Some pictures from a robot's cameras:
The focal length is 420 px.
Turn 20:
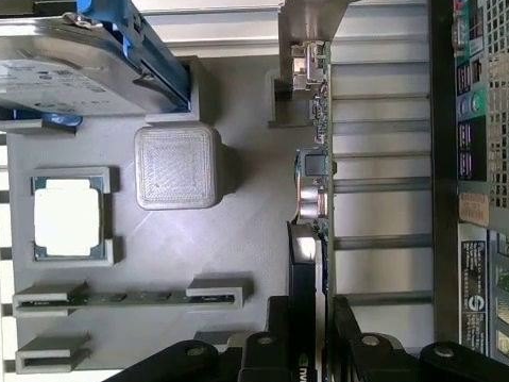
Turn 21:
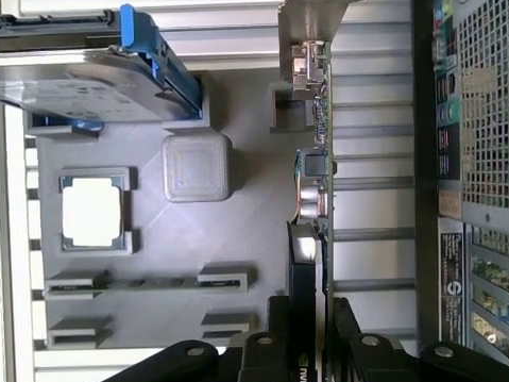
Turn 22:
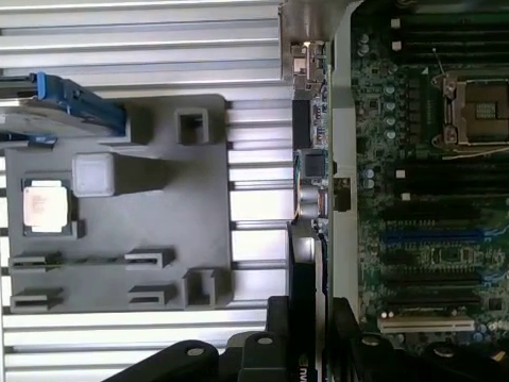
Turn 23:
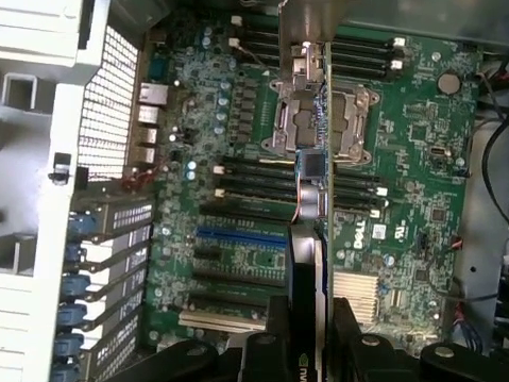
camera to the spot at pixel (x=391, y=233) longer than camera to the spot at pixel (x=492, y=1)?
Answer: Yes.
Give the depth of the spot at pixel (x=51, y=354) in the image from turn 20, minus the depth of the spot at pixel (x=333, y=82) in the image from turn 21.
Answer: -4.5 centimetres.
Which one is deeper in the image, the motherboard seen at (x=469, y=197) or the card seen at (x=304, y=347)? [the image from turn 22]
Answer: The motherboard.
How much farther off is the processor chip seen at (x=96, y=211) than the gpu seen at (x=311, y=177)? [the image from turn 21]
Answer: 15.6 centimetres.
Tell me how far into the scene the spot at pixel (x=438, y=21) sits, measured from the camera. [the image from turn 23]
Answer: 34.2 centimetres.
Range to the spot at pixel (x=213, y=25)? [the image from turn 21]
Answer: 32.1 centimetres.
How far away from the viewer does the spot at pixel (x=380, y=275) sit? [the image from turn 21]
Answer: 32.0 centimetres.
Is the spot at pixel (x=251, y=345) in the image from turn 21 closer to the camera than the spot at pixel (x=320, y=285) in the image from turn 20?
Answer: Yes.
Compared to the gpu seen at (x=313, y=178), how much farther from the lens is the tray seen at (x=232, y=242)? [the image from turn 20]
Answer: 12.7 centimetres.
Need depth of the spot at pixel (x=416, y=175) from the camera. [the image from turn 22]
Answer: 37.8 centimetres.
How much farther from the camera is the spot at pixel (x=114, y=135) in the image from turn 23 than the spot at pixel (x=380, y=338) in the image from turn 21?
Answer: 21.3 centimetres.
